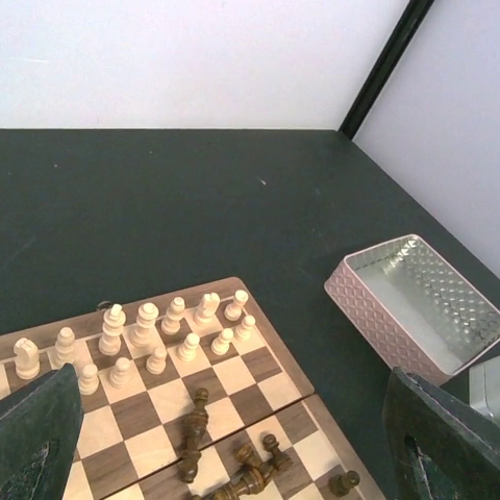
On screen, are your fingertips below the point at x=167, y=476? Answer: no
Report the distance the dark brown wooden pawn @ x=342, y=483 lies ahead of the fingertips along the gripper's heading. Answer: about 0.13 metres
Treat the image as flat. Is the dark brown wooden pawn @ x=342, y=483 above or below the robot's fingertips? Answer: below
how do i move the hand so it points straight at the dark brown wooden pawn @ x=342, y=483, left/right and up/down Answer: 0.08 metres to the right; 0.22 metres down
